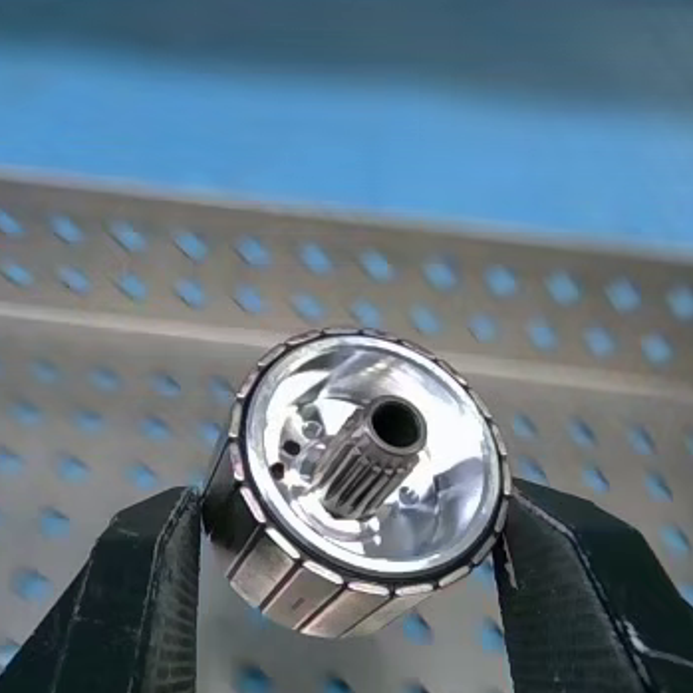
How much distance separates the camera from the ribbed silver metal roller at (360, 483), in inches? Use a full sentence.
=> From the lens, the ribbed silver metal roller at (360, 483) is about 3.6 in away.
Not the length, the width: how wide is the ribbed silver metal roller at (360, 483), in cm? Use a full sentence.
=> A gripper closing on the ribbed silver metal roller at (360, 483) needs an opening of about 3.5 cm.
